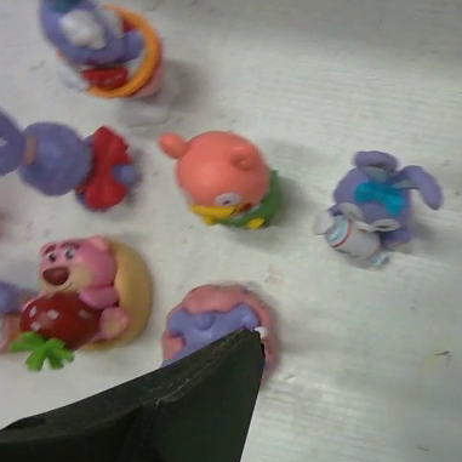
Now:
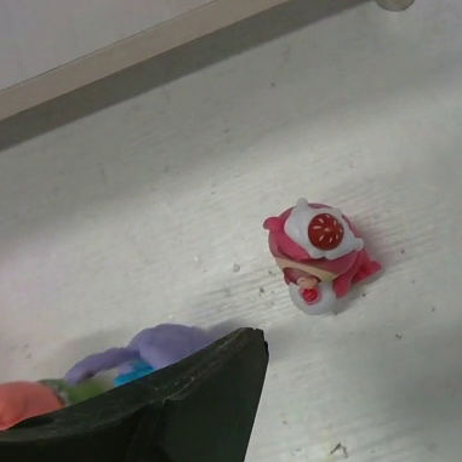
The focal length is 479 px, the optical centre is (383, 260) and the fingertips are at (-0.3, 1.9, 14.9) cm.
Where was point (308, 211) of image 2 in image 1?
out of view
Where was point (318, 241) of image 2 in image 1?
out of view
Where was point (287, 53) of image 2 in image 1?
out of view
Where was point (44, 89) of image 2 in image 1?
out of view
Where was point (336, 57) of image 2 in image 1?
out of view
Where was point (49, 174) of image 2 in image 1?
out of view
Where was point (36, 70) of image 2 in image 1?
out of view
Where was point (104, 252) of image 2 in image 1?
[343, 86]
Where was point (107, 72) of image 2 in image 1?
out of view
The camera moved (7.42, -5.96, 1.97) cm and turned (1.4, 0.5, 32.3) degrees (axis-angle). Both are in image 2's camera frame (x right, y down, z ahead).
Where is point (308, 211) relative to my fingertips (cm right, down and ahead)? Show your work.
Same point in image 1: out of view, so can't triangulate
Depth by eye ≈ 17.7 cm
Right of the camera = (x - centre x) · depth / focal length = (308 - 383) · 17.7 / 479 = -2.8 cm
Down from the camera = (y - centre y) · depth / focal length = (211 - 260) · 17.7 / 479 = -1.8 cm
From the fingertips = (right, down, depth) - fingertips = (-2.8, -1.8, 17.7) - (-0.3, 1.9, 14.9) = (-2.5, -3.7, 2.8) cm
If I closed now, would that point be between the fingertips? no
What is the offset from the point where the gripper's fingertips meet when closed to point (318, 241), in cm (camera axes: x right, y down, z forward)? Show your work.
Same point in image 1: out of view, so can't triangulate
Depth by eye ≈ 17.2 cm
Right of the camera = (x - centre x) · depth / focal length = (318 - 383) · 17.2 / 479 = -2.3 cm
Down from the camera = (y - centre y) · depth / focal length = (241 - 260) · 17.2 / 479 = -0.7 cm
From the fingertips = (right, down, depth) - fingertips = (-2.3, -0.7, 17.2) - (-0.3, 1.9, 14.9) = (-2.0, -2.6, 2.3) cm
If I closed now, would that point be between the fingertips? no
